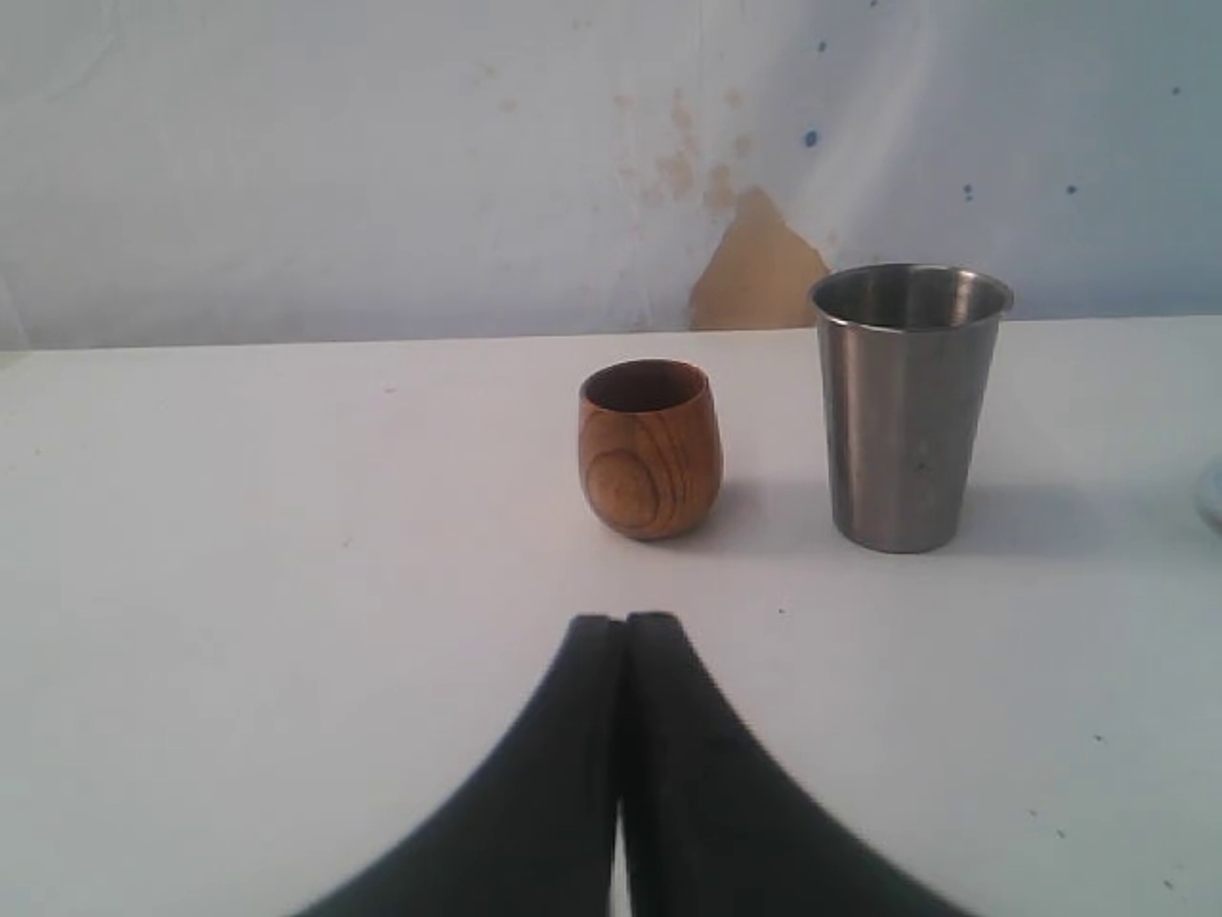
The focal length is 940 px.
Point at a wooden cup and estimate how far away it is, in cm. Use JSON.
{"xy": [646, 434], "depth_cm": 44.1}
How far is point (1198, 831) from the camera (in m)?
0.311
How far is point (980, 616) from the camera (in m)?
0.416
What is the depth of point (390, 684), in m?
0.403
